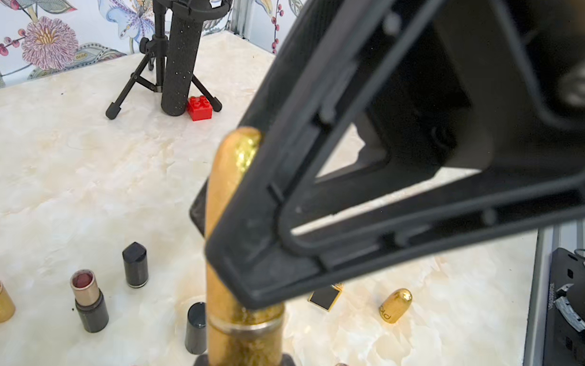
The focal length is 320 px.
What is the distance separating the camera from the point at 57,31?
1.611 feet

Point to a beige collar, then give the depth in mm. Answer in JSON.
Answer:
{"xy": [89, 300], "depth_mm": 218}

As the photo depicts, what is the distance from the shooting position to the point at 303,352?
11.28 inches

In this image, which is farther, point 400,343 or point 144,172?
point 144,172

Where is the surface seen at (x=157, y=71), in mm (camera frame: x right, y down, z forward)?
(-212, -162, 479)

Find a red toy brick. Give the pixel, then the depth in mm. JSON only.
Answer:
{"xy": [200, 108], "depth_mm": 485}

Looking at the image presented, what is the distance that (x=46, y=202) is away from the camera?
314 millimetres

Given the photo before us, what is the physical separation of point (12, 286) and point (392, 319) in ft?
1.159

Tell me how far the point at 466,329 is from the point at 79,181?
451 mm

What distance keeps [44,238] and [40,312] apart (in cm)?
7.6

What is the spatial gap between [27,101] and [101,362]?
38.5cm

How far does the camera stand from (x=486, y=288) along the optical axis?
40.5 cm

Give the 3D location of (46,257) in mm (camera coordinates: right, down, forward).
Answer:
(-235, 67, 274)

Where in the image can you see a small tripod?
[161, 43]

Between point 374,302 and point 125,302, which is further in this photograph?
point 374,302

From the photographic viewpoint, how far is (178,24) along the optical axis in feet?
1.239

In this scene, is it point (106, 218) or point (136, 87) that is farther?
point (136, 87)

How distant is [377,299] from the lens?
349mm

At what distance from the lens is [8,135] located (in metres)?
0.364

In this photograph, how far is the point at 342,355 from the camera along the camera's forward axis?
29.7cm
